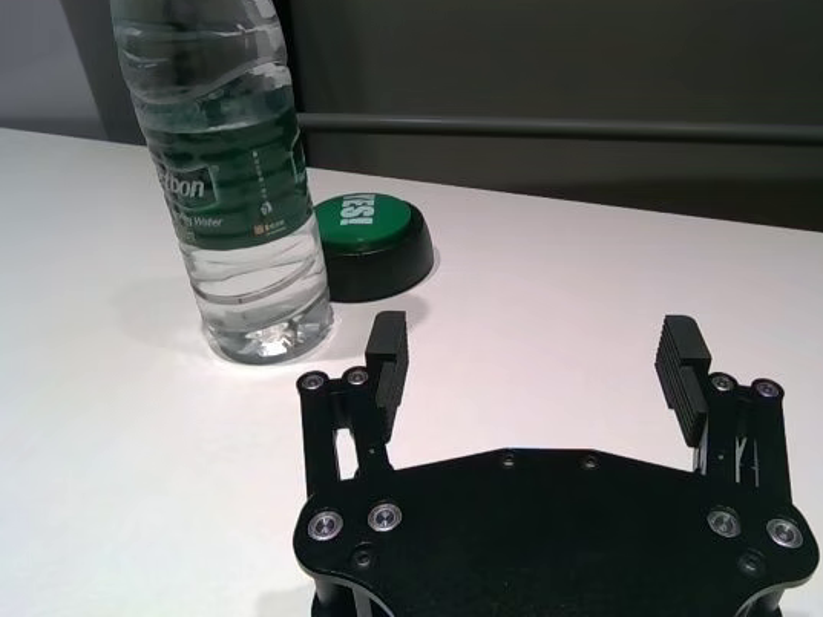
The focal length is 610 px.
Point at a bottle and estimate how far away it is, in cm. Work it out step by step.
Pixel: (195, 23)
Edges: (145, 133), (292, 103)
Size in pixels = √((292 - 145)² + (133 - 103)²) = 150 px
Physical size ≈ 5.8 cm
Distance from the camera = focal length · physical size / size in pixels = 610 · 5.8 / 150 = 23.6 cm
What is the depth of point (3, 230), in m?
0.42
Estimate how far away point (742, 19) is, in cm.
80.7
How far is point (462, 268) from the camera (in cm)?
37.8
